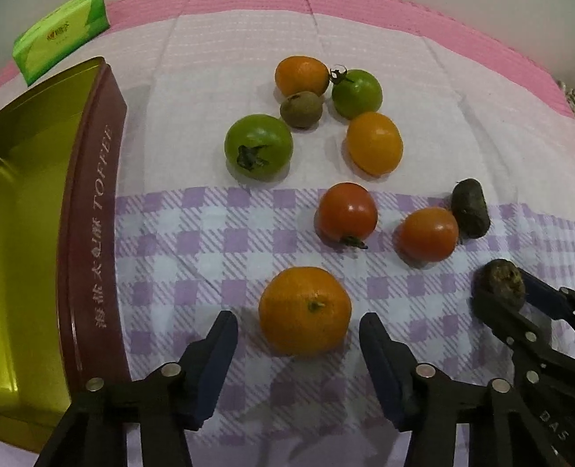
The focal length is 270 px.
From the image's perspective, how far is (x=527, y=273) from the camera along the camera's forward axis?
0.128 m

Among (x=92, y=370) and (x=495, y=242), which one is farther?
(x=495, y=242)

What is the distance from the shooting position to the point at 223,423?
0.106 meters

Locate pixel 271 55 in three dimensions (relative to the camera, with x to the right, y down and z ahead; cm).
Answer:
(-1.5, -15.3, 19.7)

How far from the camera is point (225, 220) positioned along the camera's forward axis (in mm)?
141

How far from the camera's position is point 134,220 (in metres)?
0.137

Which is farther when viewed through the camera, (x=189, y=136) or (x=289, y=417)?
(x=189, y=136)

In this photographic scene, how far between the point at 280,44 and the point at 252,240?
18.9cm

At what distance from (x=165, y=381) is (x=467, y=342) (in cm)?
16.2

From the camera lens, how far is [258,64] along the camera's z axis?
0.190 m

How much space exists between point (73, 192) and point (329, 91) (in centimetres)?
17.9

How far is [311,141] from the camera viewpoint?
16.6 cm

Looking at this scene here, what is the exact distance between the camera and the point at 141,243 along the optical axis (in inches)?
5.22

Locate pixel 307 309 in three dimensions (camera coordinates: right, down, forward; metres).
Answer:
(0.007, 0.029, 0.101)

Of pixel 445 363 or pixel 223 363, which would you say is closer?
pixel 223 363

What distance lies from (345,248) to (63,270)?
0.447 feet

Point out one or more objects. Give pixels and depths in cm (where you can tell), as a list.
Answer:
- gold tin tray (0, 247)
- yellow tomato (374, 144): 13.9 cm
- kiwi (301, 109): 15.2 cm
- checked cloth (217, 239): 13.7 cm
- green tissue pack (61, 38)

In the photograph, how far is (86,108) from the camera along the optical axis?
0.106 m
